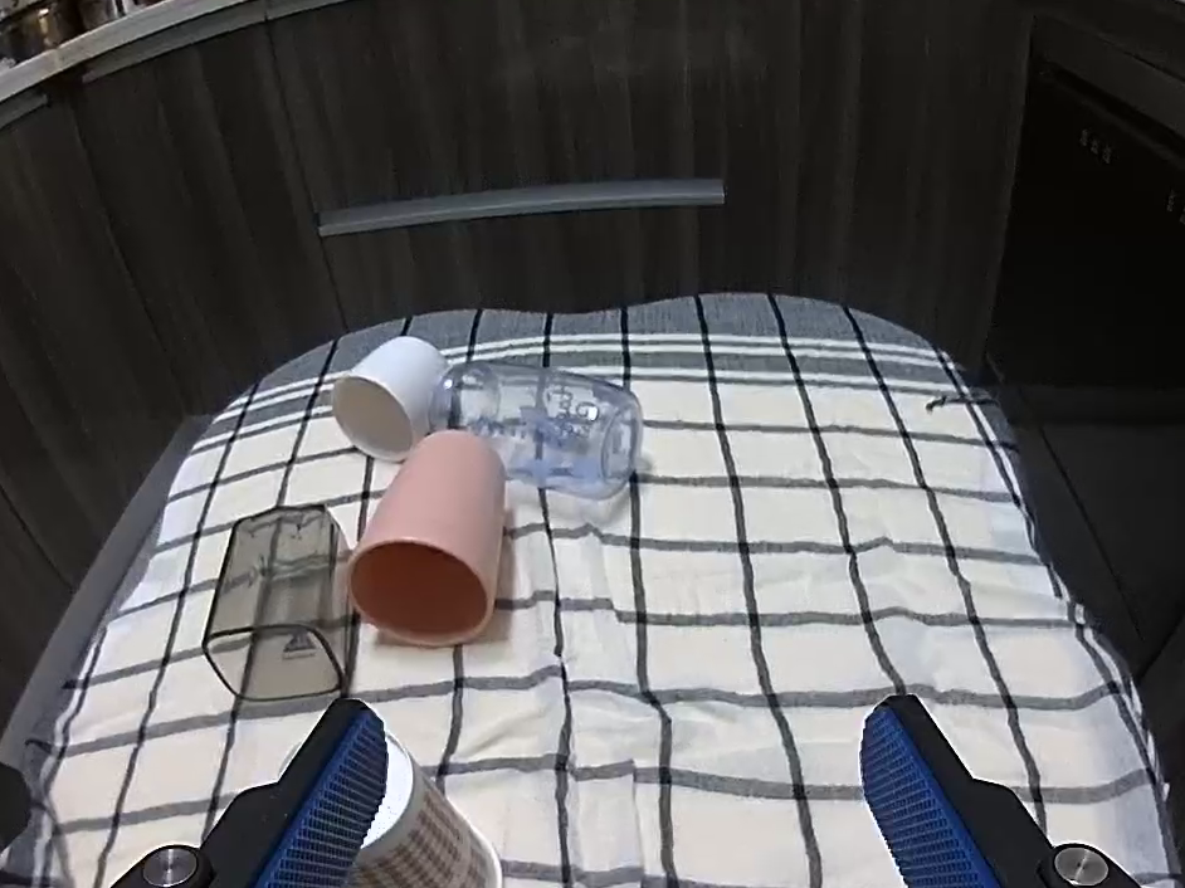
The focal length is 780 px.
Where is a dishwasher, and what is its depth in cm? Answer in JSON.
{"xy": [1176, 345], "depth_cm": 57.7}
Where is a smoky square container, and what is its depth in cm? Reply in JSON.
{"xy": [277, 604], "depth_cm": 34.9}
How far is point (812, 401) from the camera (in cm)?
52.0
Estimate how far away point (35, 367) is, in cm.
87.6
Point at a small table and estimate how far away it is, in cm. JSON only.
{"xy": [801, 648], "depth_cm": 37.3}
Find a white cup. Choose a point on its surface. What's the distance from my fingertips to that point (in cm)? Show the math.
Where the fingertips would meet: pixel (628, 719), depth ≈ 12.9 cm
White cup: pixel (386, 395), depth ≈ 46.8 cm
Forward = object depth − fingertip depth = 46.8 − 12.9 = 33.9 cm
Right of the fingertips ≈ -14.9 cm
Down from the fingertips ≈ -10.6 cm
Total distance = √(forward² + right² + down²) = √(33.9² + (-14.9)² + (-10.6)²) = 38.5 cm
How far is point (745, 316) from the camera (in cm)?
60.9
